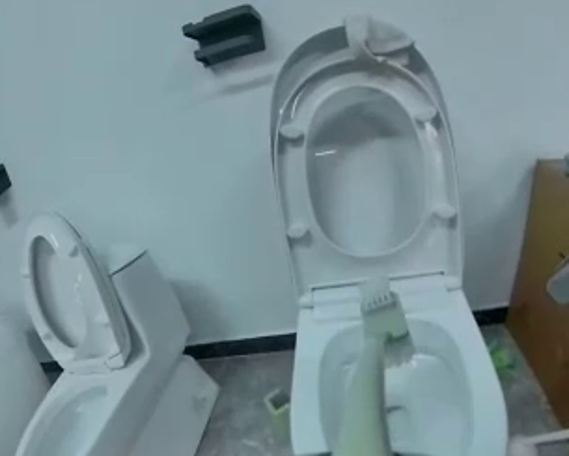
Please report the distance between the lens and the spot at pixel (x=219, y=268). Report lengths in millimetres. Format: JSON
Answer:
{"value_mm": 1006}
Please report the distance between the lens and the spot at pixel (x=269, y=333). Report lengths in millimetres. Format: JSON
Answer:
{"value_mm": 1075}
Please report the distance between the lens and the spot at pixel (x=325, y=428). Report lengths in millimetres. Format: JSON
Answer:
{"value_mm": 351}
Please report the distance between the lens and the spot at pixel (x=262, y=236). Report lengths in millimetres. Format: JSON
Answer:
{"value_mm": 932}
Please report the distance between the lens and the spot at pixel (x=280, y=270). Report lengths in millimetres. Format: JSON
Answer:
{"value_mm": 964}
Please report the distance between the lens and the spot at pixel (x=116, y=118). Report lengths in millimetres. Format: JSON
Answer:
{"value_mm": 882}
